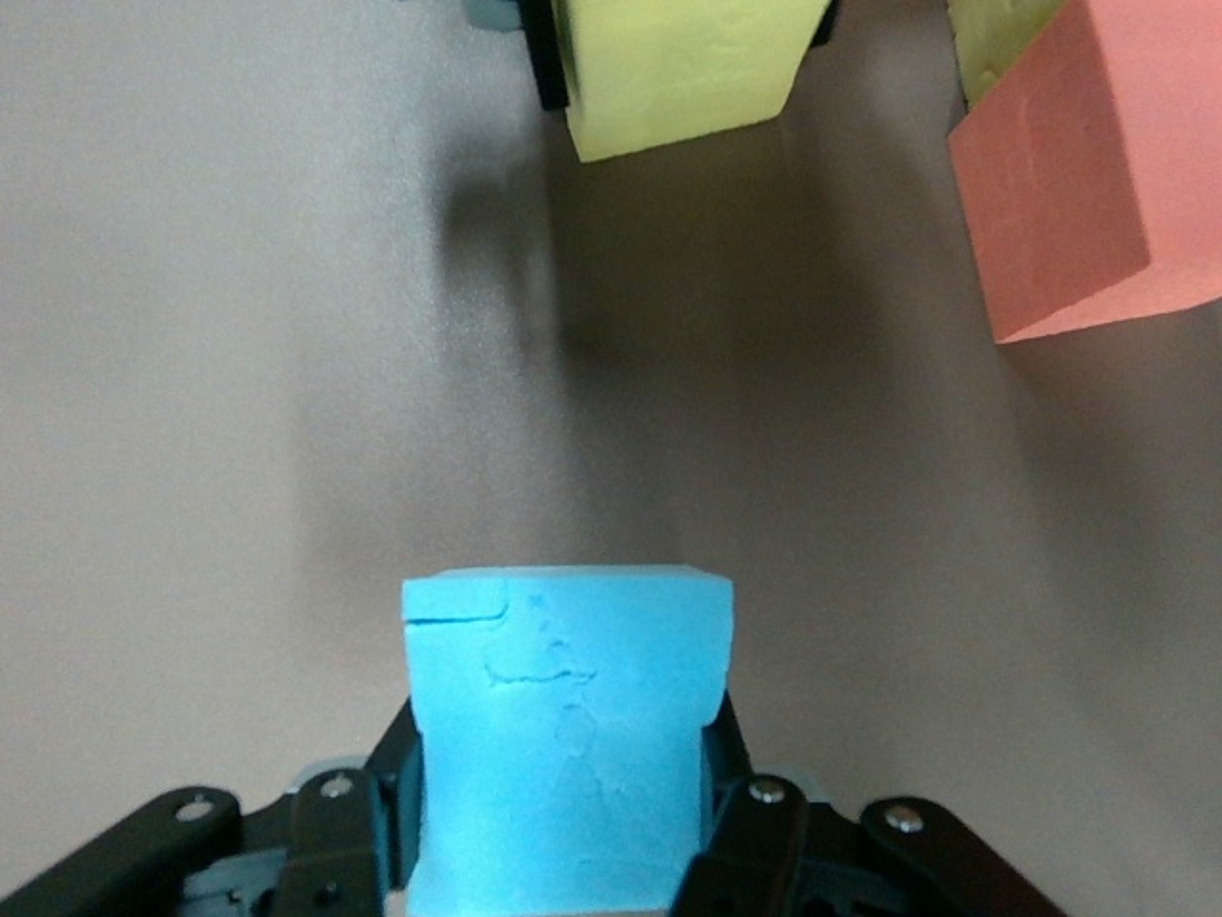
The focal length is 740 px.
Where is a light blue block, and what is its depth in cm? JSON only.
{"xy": [569, 682], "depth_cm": 13.3}
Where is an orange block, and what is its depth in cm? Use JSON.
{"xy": [1089, 157], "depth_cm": 16.1}
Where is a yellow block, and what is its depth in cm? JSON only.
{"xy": [659, 71], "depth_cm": 17.2}
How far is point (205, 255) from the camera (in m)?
0.20
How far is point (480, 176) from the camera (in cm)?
20.3
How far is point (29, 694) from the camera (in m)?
0.18
